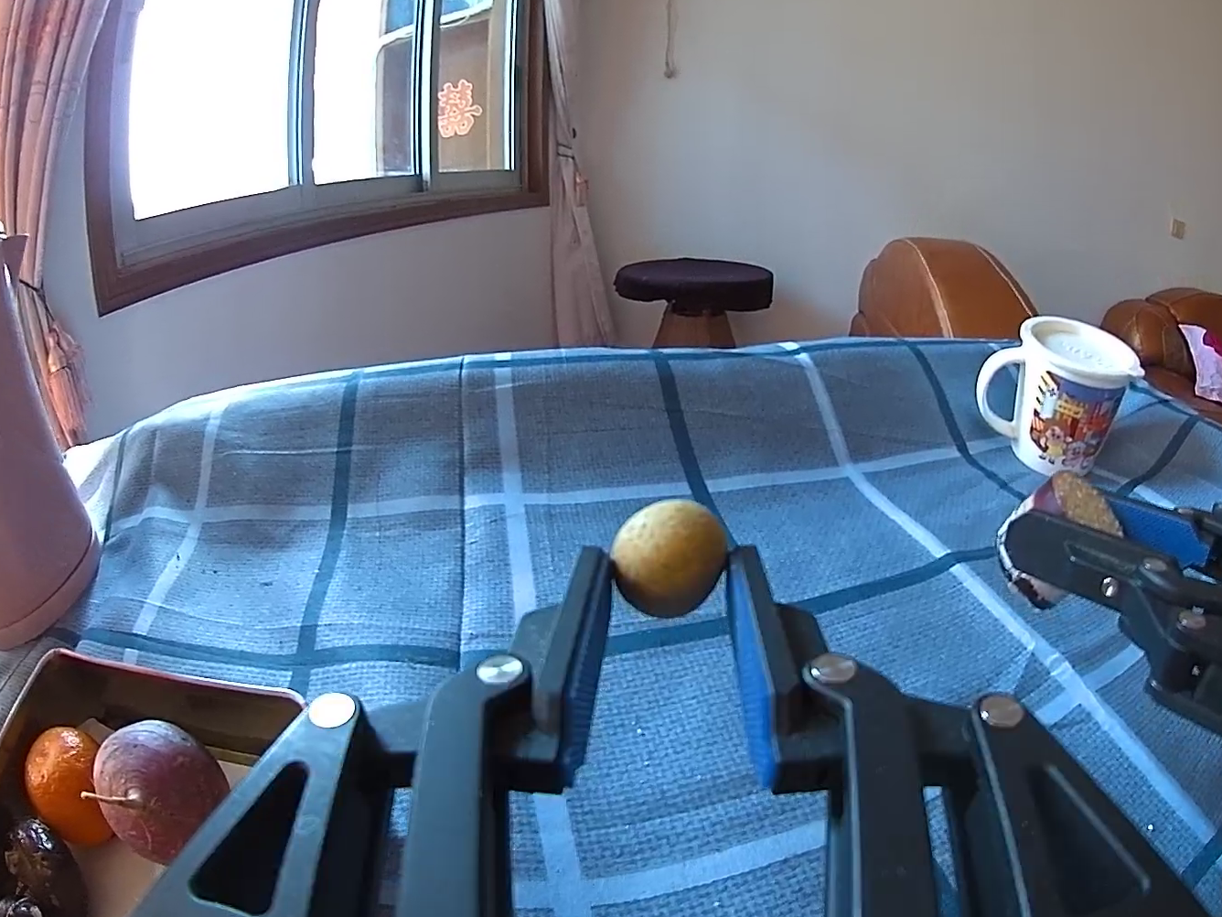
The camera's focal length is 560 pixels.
To describe the small round yellow-brown fruit located at [670, 554] compared to the mug in real life, which word is accurate, bigger or smaller?
smaller

Would the centre of the photo get closer to the mug if the mug were nudged slightly rightward?
no

If a ripple spread out evenly in all directions from the camera, which object would it pass first, the small round yellow-brown fruit located at [670, 554] or the mug?
the small round yellow-brown fruit

Interpolating halfway from the small round yellow-brown fruit located at [670, 554] toward the mug, is the new point to the right or left of where you started?
right

Centered and lined up on top of the mug, would the small round yellow-brown fruit located at [670, 554] extend past both ends of it?
no

If the image is covered over from the bottom upward, is the small round yellow-brown fruit located at [670, 554] hidden before the mug?
yes

